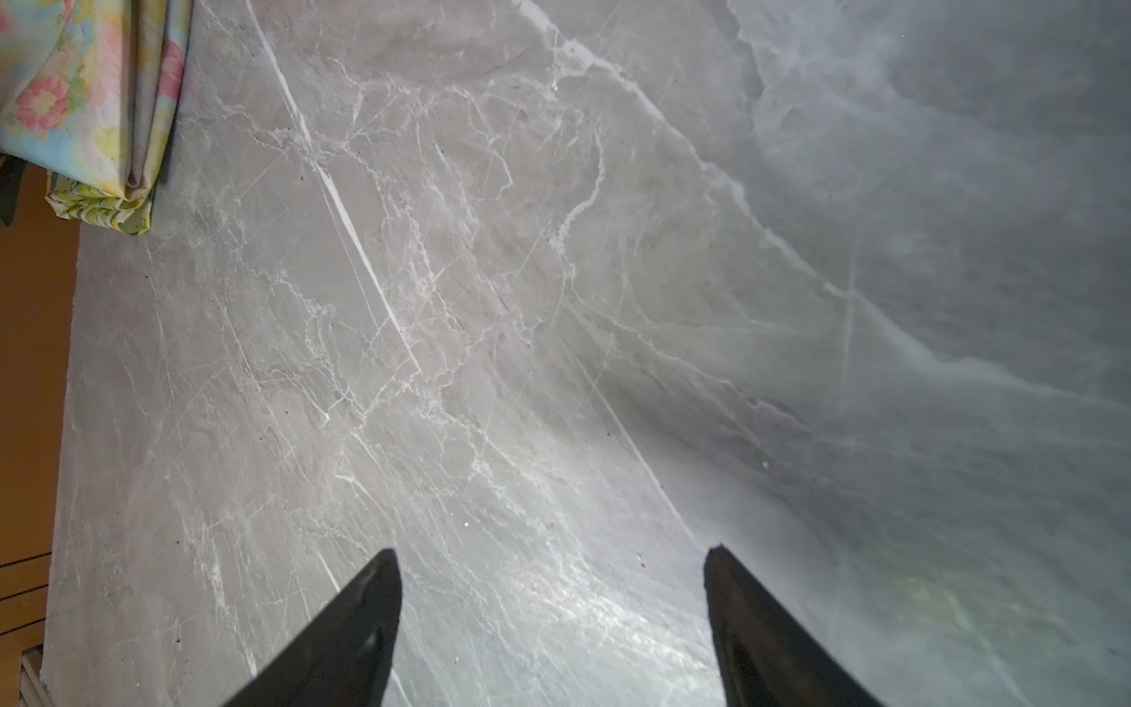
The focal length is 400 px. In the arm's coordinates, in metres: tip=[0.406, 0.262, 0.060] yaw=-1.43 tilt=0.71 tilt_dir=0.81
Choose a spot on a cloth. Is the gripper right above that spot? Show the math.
Cloth: at (92, 57)
Where the gripper would land: (618, 512)
Error right in the image ~ -0.371 m
Error up in the image ~ 0.254 m
Image right, in the arm's axes = (cos(yaw), sin(yaw)) = (cos(-1.43), sin(-1.43)) = (0.140, -0.990)
Image up, in the arm's axes = (-sin(yaw), cos(yaw)) = (0.990, 0.140)
Move = error right * image right + error up * image up = -0.371 * (0.140, -0.990) + 0.254 * (0.990, 0.140) = (0.200, 0.403) m
New position = tip + move = (0.406, 0.262) + (0.200, 0.403) = (0.606, 0.665) m
Length of the move = sqrt(0.200**2 + 0.403**2) = 0.450 m
Lined up (within 0.02 m)? 0.450 >= 0.02, so no
